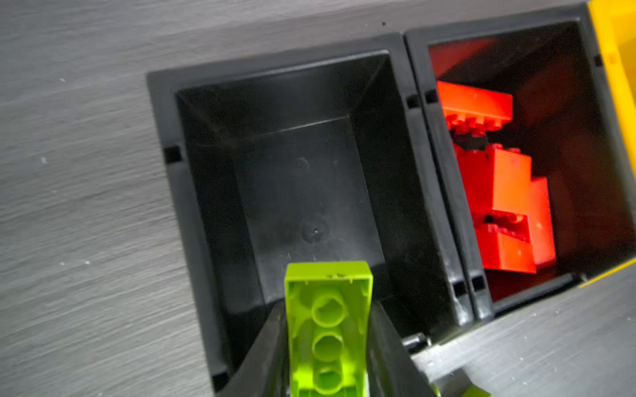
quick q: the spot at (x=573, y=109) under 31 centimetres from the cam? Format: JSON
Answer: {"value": true}
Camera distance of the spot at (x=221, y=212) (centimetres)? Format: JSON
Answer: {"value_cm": 12.0}
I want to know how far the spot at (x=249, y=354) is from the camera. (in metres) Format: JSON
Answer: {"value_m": 0.062}
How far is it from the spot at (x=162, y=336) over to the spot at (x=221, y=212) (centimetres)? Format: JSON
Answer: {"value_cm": 11.3}
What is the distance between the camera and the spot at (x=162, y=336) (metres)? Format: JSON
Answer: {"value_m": 0.159}
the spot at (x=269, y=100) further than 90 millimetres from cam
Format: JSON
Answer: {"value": true}
